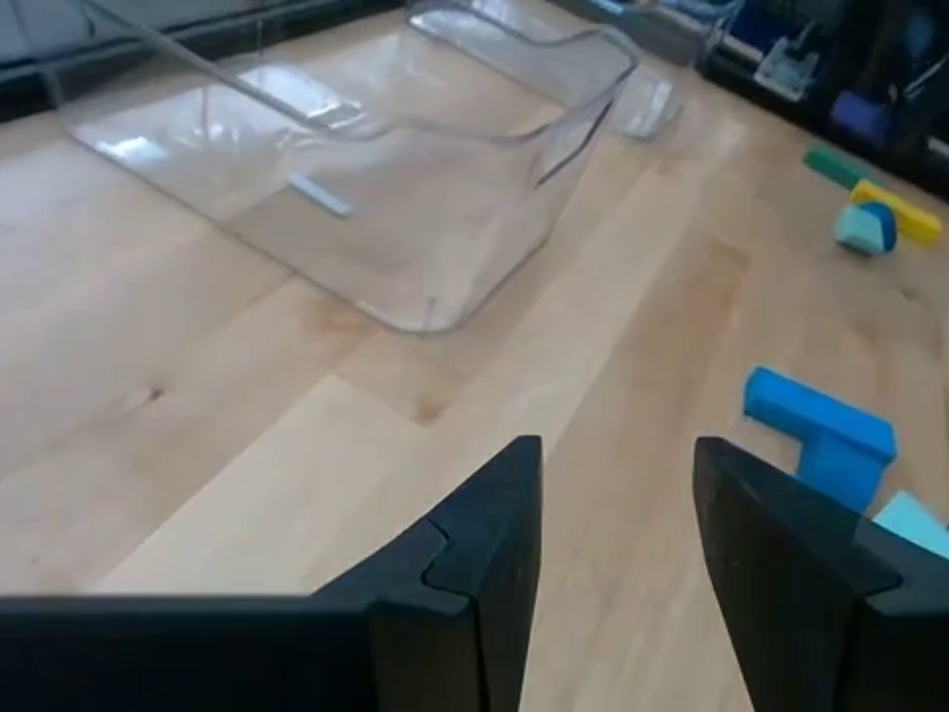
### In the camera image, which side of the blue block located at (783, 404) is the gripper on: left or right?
left

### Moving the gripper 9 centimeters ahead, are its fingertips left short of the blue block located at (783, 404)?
yes

